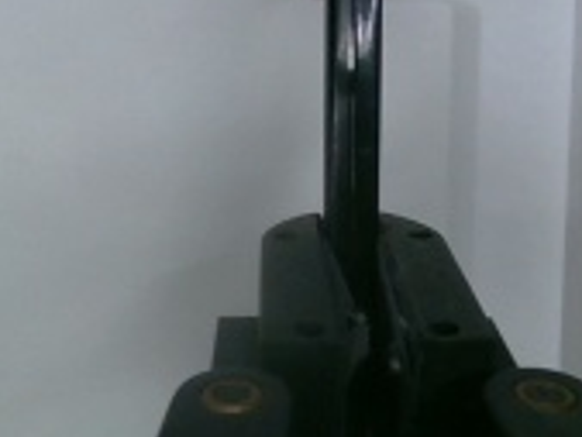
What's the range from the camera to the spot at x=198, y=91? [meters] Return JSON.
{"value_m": 0.166}
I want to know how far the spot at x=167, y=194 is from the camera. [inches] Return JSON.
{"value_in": 6.6}
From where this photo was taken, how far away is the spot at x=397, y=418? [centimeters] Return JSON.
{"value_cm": 8.2}
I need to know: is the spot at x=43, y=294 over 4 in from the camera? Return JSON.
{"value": true}
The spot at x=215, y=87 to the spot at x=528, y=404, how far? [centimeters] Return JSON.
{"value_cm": 11.3}
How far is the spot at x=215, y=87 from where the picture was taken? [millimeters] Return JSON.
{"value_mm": 167}
